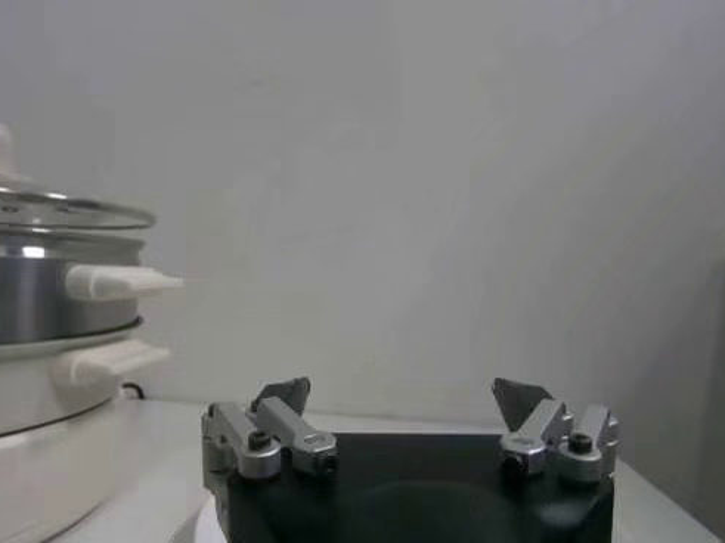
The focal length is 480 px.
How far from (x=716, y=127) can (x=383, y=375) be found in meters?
0.608

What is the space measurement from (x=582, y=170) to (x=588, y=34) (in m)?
0.195

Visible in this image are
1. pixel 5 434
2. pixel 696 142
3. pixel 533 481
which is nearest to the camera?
pixel 533 481

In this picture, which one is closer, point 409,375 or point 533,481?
point 533,481

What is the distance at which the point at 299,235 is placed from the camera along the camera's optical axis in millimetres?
699

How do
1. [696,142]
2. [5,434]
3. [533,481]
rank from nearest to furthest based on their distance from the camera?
[533,481]
[5,434]
[696,142]

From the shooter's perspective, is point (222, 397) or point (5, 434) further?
point (222, 397)

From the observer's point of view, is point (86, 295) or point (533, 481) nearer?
point (533, 481)

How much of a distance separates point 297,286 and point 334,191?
147 mm

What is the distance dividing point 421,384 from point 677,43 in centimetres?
61.9

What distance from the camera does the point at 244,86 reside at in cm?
69.9

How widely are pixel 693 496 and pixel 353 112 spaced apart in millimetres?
768

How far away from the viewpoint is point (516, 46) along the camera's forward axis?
26.94 inches

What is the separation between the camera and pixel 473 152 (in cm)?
69.0

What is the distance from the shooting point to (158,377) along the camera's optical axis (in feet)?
2.316

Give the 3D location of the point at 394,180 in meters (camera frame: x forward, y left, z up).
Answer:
(0.693, -0.047, 0.130)

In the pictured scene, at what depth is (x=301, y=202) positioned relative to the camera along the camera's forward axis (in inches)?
27.48

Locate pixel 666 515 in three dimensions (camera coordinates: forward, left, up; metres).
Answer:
(0.448, -0.292, -0.234)

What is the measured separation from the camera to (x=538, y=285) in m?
0.695

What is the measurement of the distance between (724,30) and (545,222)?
0.382 meters

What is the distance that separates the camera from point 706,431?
0.704 meters

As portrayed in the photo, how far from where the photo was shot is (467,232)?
0.693 metres

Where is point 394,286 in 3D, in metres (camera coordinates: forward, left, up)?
(0.697, -0.047, -0.022)
